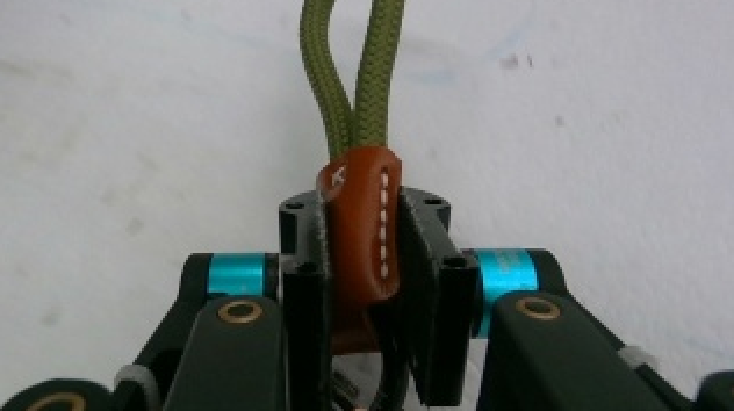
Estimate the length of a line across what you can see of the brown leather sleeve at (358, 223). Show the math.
True size ≈ 4.0 cm
Opposite edges: (358, 147), (358, 351)
Size in the image = 351 − 147 = 204 px
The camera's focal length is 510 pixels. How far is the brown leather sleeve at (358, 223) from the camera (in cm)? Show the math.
Depth = focal length × true size ÷ size in the image = 510 × 4.0 ÷ 204 = 10.0 cm
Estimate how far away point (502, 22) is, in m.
0.16
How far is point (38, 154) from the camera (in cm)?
16.0
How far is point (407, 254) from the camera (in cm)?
9.3
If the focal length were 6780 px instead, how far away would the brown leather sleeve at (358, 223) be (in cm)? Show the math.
Depth = focal length × true size ÷ size in the image = 6780 × 4.0 ÷ 204 = 132.9 cm
